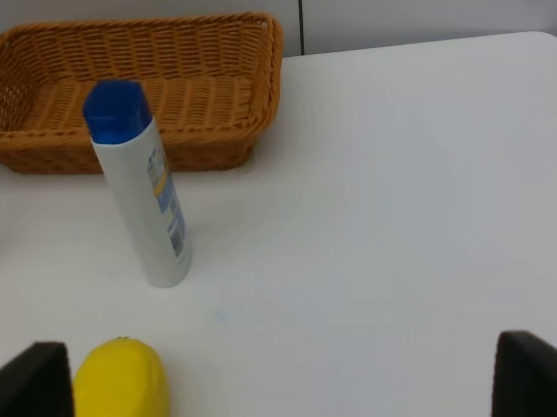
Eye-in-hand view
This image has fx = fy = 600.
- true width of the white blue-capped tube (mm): 42
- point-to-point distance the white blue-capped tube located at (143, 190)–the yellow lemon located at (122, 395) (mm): 127
